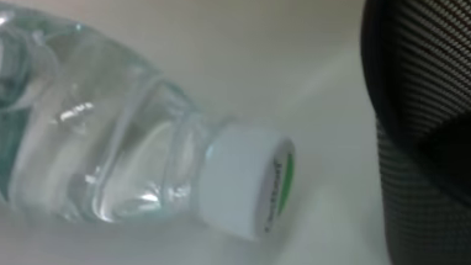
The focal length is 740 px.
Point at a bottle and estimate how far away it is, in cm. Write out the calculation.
Location: (52, 121)
Edge pixels: (76, 220), (119, 44)
Apparent span = sqrt((119 - 76)^2 + (220 - 44)^2) = 181 px
Physical span ≈ 5.3 cm
Distance from the camera = focal length * physical span / apparent span = 740 * 5.3 / 181 = 21.7 cm
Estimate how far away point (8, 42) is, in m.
0.213
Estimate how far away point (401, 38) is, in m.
0.173
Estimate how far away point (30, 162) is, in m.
0.213
